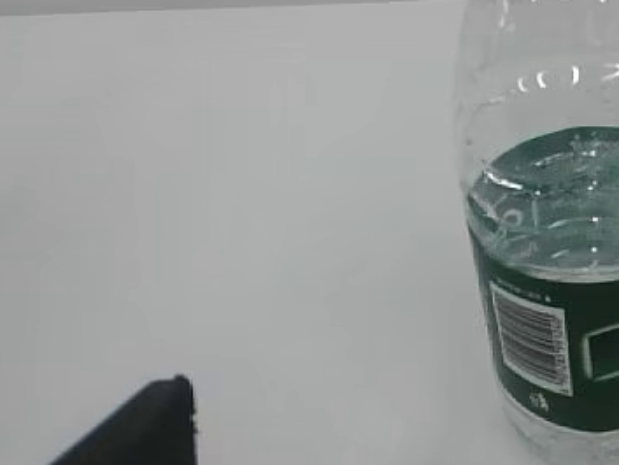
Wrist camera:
Determine the left-right offset of the bottle from the fingertips.
A: right: 36 mm B: left: 36 mm
A
Along the gripper's pointing direction, would the bottle lie beyond a 200 mm advance?
A: Yes B: No
B
In the end effector frame, what up/down move lines me up with the bottle?
A: down: 26 mm B: up: 26 mm
B
